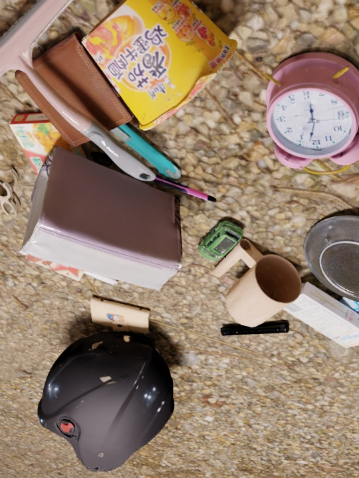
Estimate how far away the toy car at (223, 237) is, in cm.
93.2
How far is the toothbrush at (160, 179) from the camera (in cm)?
85.5
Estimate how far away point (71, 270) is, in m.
1.075
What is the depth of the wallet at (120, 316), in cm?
117.9
